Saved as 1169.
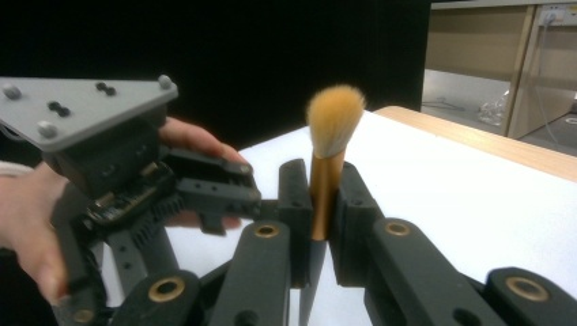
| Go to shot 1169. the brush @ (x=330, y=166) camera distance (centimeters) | 8.4 |
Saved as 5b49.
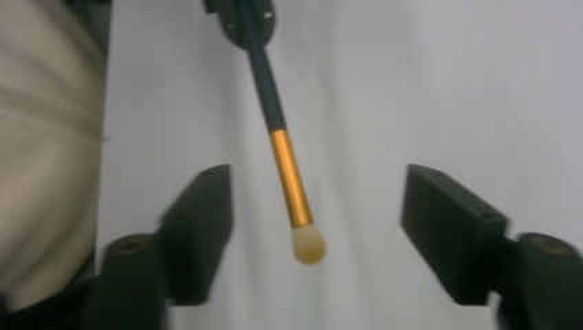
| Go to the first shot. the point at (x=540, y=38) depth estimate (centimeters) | 132.1 |
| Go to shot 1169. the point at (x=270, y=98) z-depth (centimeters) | 97.6 |
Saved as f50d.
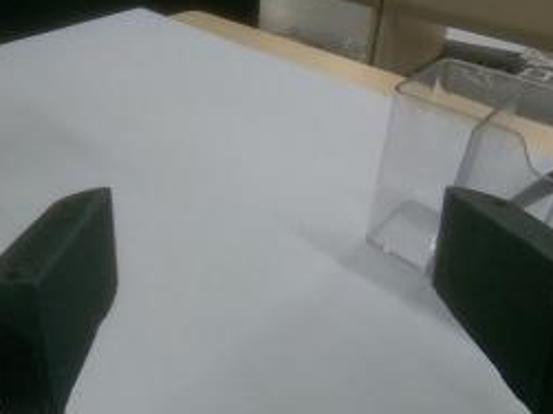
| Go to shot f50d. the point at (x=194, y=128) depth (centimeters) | 39.9 |
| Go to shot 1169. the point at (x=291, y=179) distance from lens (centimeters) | 9.2 |
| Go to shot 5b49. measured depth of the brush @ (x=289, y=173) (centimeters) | 10.7 |
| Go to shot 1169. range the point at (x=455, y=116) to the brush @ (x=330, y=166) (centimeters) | 220.7 |
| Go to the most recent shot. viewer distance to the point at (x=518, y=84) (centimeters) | 25.4 |
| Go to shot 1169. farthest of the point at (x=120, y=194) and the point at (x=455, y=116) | point at (x=455, y=116) |
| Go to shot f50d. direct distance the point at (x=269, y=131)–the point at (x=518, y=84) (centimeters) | 19.7 |
